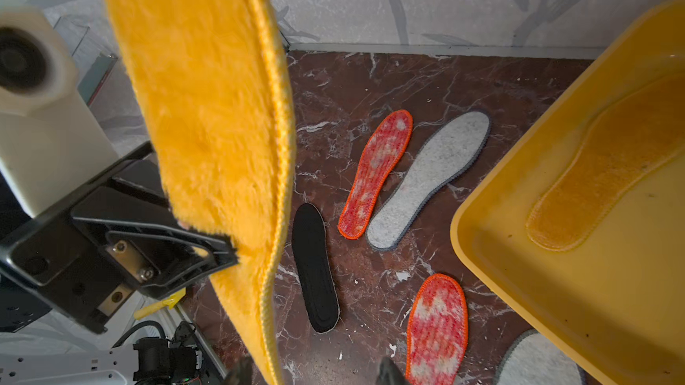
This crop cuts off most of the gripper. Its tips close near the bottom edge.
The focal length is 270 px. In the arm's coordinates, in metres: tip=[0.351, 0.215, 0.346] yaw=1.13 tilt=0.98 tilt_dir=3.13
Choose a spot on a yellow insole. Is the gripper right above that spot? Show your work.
Yellow insole: at (196, 31)
Where the gripper would land: (443, 345)
Error right in the picture ≈ 0.001 m
Error up in the picture ≈ 0.084 m
Picture right, in the arm's axes = (cos(yaw), sin(yaw)) = (cos(1.13), sin(1.13)) = (0.427, 0.904)
Picture up, in the arm's axes = (-sin(yaw), cos(yaw)) = (-0.904, 0.427)
Move = error right · picture right + error up · picture up = 0.001 · (0.427, 0.904) + 0.084 · (-0.904, 0.427) = (-0.076, 0.037) m
Target = tip + move = (0.351, 0.215) + (-0.076, 0.037) = (0.275, 0.252) m
Distance to move = √((-0.076)² + 0.037²) = 0.085 m
Lined up (within 0.02 m)? 0.085 ≥ 0.02, so no
